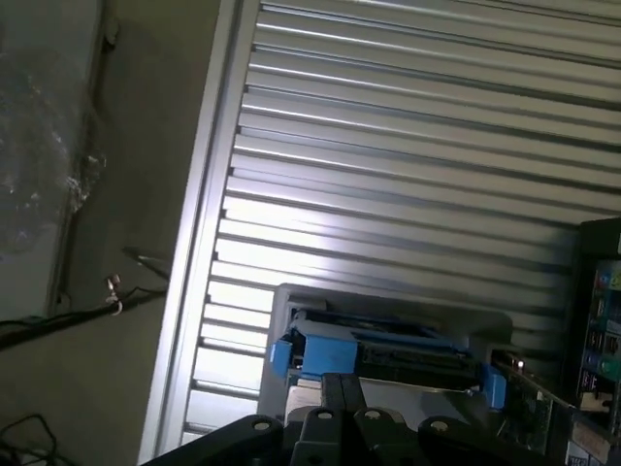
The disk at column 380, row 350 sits 19.5 centimeters from the camera.
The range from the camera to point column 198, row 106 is 119.9 centimeters.
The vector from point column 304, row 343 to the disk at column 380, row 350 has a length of 3.9 centimeters.
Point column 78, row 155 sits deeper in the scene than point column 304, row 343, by 88.1 centimeters.
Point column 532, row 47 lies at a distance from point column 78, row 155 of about 113.0 centimeters.
